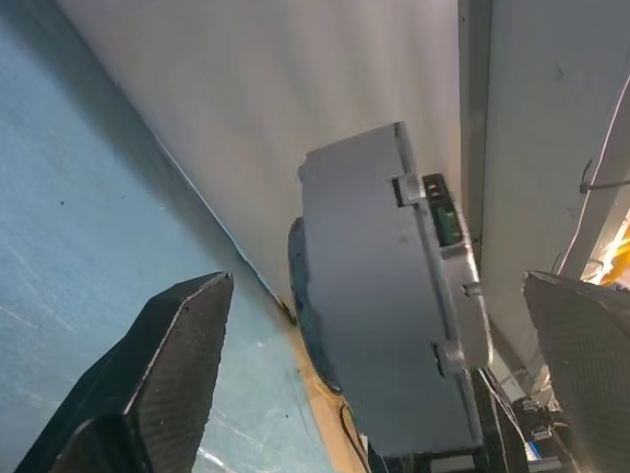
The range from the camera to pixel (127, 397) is 2.4 in.
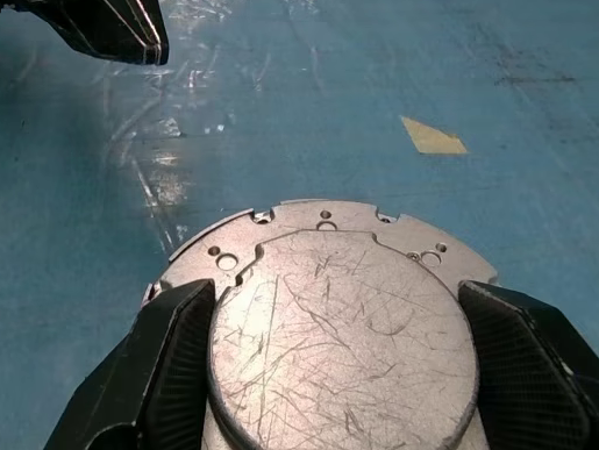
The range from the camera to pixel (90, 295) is 5.8 in.
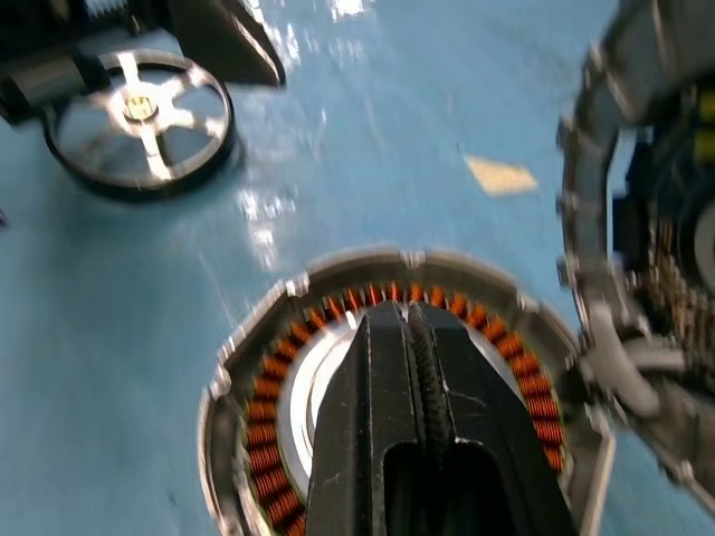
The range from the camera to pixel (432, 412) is 2.5 in.
